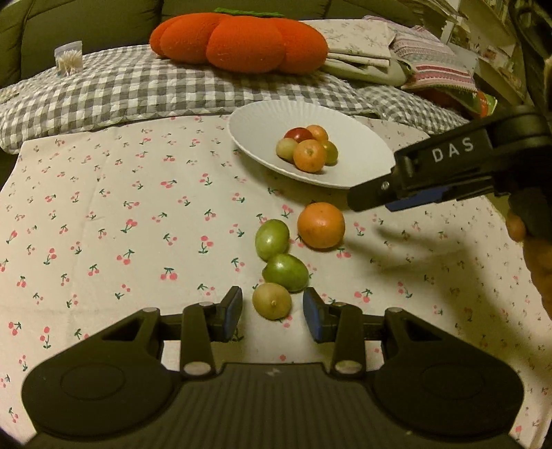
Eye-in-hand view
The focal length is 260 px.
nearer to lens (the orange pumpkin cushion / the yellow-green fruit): The yellow-green fruit.
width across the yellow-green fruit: 0.026 m.
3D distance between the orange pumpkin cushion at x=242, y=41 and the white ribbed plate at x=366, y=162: 0.261 m.
